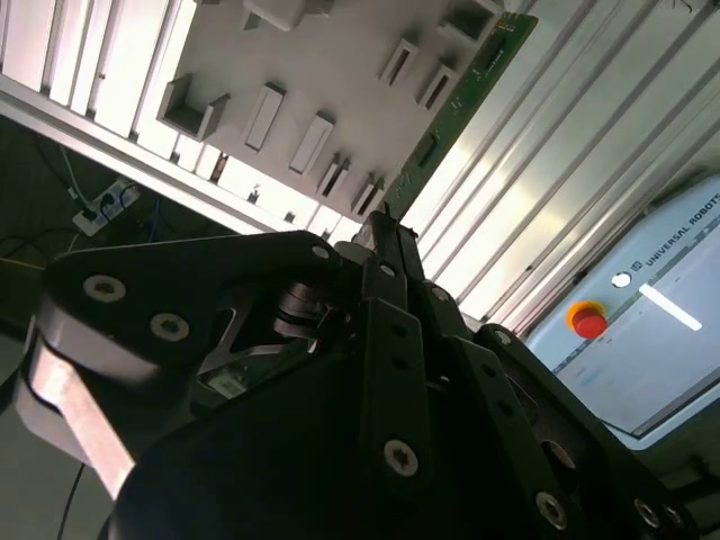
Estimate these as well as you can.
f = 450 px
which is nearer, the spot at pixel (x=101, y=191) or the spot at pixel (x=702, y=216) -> the spot at pixel (x=702, y=216)
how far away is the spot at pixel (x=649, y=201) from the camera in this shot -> 16.4 inches
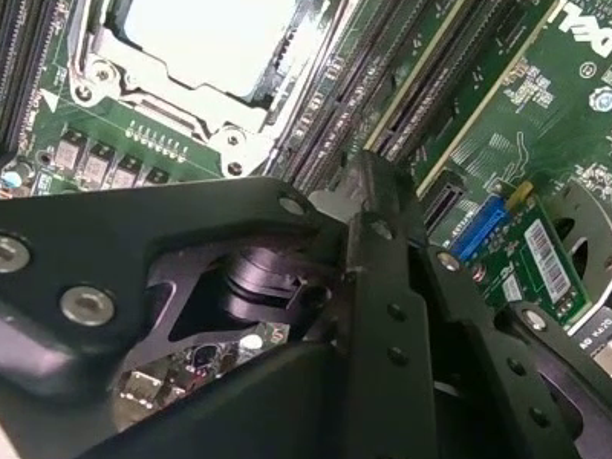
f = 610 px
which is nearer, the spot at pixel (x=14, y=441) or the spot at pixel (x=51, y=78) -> the spot at pixel (x=14, y=441)
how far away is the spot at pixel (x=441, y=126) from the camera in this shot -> 7.3 inches
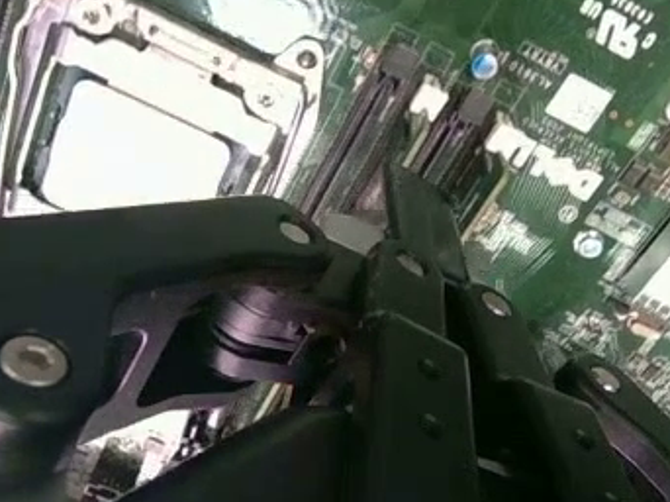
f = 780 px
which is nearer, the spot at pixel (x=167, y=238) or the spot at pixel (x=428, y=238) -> the spot at pixel (x=167, y=238)
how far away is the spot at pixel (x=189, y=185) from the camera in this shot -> 8.2 inches
